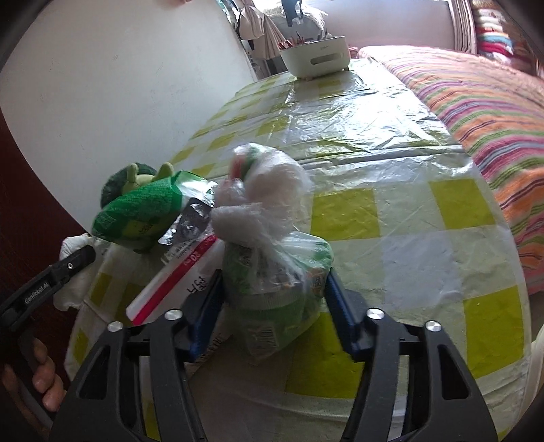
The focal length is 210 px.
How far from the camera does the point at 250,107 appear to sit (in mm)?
477

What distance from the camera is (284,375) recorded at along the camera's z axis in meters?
0.100

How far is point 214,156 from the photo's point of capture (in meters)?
0.338

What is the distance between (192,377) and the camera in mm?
113

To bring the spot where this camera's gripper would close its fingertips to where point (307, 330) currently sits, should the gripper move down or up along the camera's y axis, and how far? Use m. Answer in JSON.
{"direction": "down", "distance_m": 0.029}

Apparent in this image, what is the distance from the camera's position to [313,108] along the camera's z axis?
0.337 meters

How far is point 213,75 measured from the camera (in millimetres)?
846

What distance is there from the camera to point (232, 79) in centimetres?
100.1

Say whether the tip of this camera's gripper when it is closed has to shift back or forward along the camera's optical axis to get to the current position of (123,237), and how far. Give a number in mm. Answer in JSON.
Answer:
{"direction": "forward", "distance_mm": 34}

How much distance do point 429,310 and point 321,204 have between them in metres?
0.123

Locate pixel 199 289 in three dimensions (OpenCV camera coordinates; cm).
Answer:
(-4.7, 4.2, 12.3)

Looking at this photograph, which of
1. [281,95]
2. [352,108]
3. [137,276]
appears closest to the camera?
[137,276]

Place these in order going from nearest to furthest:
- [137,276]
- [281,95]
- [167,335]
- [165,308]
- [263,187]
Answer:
[167,335] < [263,187] < [165,308] < [137,276] < [281,95]

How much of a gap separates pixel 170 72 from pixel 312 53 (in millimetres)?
568

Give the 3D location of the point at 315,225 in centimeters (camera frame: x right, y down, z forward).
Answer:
(3.4, 0.2, 16.6)

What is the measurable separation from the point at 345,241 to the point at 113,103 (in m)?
0.712

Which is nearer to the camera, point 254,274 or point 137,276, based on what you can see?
point 254,274

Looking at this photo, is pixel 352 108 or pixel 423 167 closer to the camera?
pixel 423 167

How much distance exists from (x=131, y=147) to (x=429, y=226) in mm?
714

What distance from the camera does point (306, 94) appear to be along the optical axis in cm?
40.8

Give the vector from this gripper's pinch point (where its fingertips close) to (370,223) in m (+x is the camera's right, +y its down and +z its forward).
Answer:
(0.072, -0.036, 0.018)

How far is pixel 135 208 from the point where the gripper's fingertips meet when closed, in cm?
13.1

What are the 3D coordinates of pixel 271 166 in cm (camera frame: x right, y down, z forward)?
(-0.1, -2.5, 8.9)

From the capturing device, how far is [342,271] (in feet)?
0.434

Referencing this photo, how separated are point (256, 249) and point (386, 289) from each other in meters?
0.085

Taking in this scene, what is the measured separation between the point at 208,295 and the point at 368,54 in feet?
3.937

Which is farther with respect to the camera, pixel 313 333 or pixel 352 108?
pixel 352 108
